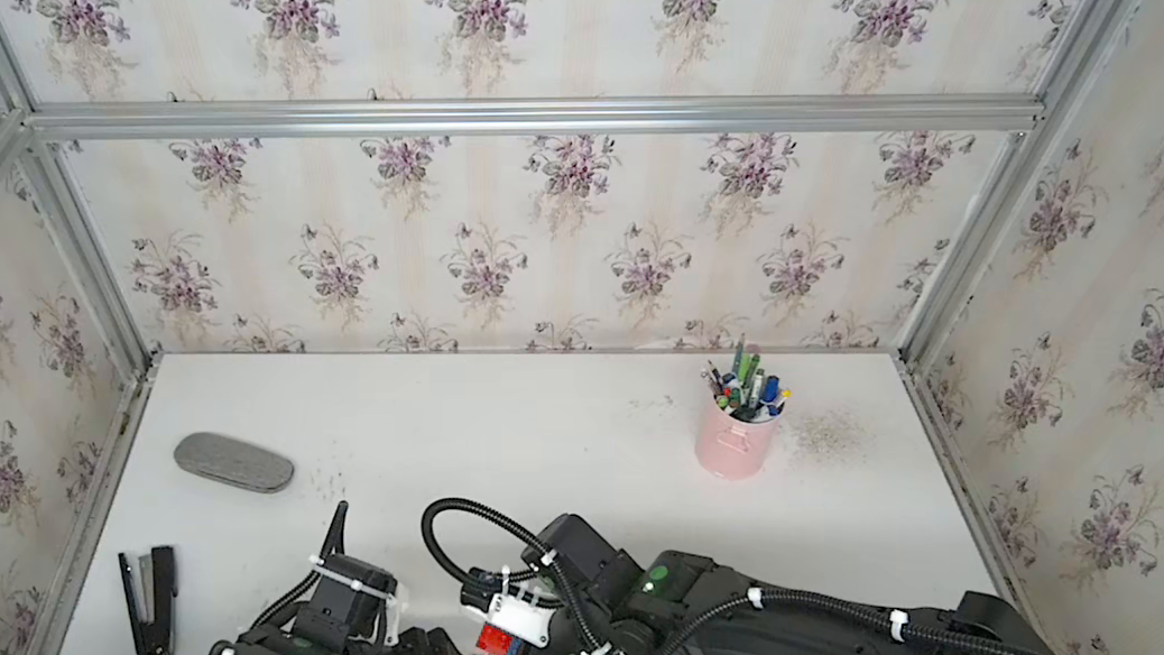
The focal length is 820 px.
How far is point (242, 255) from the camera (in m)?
1.123
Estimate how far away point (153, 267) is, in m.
1.136
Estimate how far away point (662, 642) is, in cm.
60.5
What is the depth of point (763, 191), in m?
1.077
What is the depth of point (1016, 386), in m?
1.061
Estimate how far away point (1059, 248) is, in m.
0.986
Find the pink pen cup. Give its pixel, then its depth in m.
(729, 445), 1.024 m
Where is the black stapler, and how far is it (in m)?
(151, 592), 0.944 m
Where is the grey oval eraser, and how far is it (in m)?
(232, 460), 1.047 m
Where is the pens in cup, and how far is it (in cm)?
(745, 393), 105.8 cm
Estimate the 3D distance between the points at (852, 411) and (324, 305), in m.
0.771
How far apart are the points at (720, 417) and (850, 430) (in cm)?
25.1
